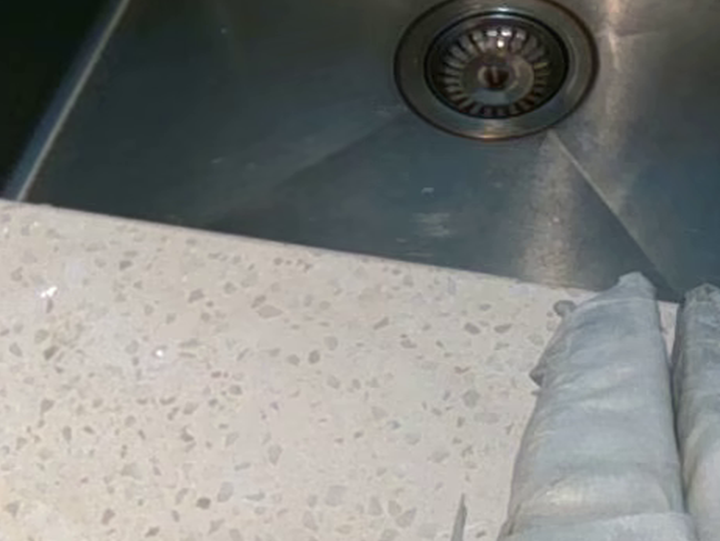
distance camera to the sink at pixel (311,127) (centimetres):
62.1
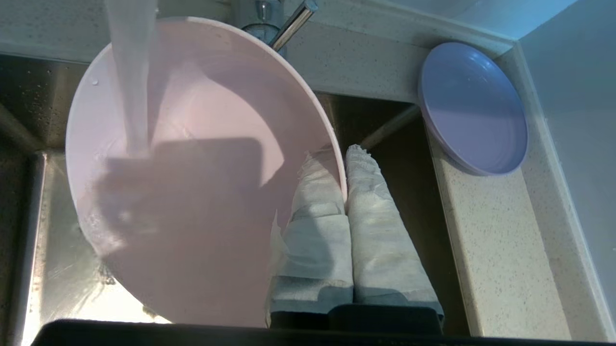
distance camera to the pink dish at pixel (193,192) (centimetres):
15.8
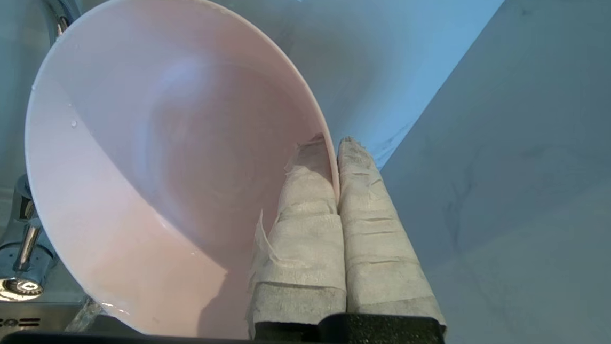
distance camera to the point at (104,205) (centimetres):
14.5
